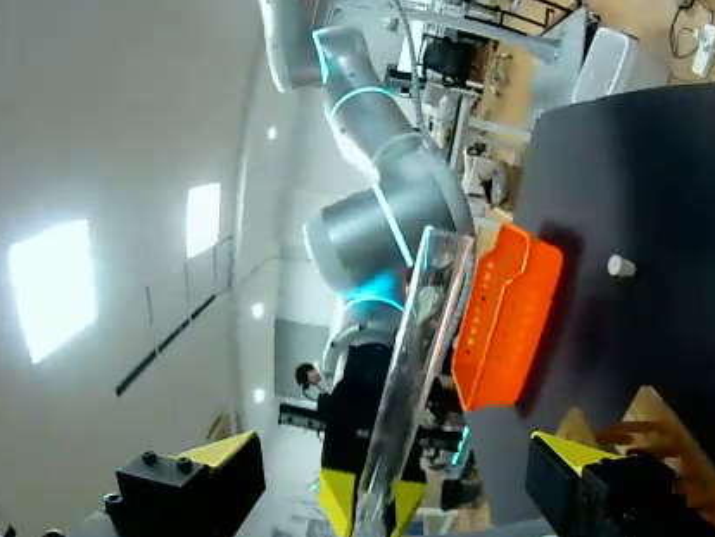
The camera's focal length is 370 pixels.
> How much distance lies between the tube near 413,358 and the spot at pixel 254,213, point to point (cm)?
443.2 cm
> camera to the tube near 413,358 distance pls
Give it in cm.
14.7 cm
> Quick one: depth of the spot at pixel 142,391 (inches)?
91.5 in
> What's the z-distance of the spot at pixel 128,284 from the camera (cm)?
214.4 cm
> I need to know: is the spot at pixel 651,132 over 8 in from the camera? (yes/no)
yes
